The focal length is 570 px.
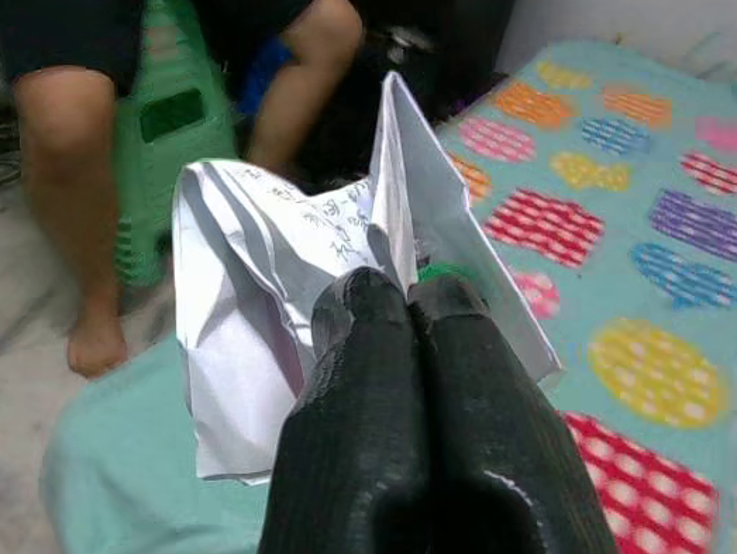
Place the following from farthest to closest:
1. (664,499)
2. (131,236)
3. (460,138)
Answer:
(131,236) → (460,138) → (664,499)

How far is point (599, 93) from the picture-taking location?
108.8cm

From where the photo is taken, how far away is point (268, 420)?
0.122m

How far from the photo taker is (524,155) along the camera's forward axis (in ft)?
2.849

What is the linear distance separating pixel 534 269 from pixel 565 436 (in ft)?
2.061

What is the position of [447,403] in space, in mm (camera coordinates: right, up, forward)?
(9, -14, 65)

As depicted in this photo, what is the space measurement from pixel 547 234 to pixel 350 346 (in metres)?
0.693

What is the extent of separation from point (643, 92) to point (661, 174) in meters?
0.321

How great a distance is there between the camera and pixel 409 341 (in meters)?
0.075

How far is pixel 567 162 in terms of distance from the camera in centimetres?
87.3

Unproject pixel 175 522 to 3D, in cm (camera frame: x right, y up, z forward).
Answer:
(-13.2, -16.8, 38.9)

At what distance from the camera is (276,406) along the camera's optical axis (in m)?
0.123

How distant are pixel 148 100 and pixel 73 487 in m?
0.698

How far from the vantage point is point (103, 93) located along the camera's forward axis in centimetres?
75.3

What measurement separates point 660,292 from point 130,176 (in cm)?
81.3

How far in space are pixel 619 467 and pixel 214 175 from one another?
471 mm

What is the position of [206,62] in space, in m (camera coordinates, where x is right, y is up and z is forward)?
(-0.291, 0.383, 1.010)

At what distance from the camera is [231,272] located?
0.416 feet

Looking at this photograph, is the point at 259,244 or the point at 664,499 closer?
the point at 259,244

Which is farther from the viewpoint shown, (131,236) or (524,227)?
(131,236)

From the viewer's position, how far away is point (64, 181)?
77.7cm

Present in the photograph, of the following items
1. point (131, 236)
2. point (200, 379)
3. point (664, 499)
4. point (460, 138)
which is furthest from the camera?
point (131, 236)

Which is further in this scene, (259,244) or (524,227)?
(524,227)
